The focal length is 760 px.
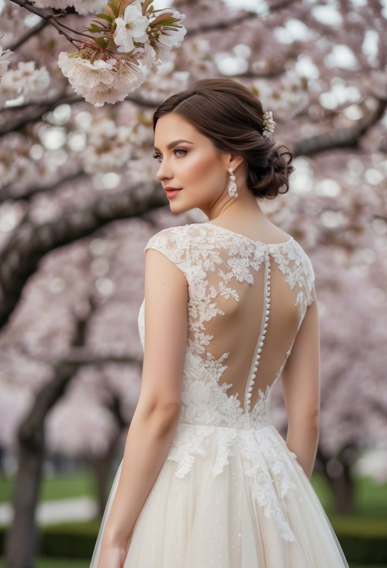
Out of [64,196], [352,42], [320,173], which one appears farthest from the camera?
[64,196]

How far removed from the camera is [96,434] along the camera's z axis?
94.0 feet

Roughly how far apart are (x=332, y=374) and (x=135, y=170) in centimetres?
1292

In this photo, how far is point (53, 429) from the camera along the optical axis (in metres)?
29.5

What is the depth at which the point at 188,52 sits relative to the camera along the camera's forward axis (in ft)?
15.8

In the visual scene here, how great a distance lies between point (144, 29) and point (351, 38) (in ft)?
15.3

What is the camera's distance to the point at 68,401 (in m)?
23.4

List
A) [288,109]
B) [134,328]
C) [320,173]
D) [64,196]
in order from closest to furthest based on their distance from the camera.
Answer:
[288,109] → [320,173] → [64,196] → [134,328]

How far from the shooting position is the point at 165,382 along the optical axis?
6.92ft

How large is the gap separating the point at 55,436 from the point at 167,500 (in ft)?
95.5

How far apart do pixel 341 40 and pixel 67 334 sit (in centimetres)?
888

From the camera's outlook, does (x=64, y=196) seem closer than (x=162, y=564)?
No

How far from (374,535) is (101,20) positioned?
12914mm

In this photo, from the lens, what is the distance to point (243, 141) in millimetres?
2352

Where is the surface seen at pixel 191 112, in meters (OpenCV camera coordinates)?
(-0.01, -0.52, 2.33)

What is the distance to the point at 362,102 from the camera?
214 inches

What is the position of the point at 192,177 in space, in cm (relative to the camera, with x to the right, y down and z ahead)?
(0, -32, 234)

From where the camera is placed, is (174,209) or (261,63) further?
(261,63)

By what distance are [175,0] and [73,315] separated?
8455mm

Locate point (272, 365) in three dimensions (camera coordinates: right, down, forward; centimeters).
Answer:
(25, 26, 239)

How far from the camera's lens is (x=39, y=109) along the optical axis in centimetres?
471

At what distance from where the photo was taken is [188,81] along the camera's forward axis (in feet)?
16.8

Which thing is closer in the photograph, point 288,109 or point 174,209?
point 174,209
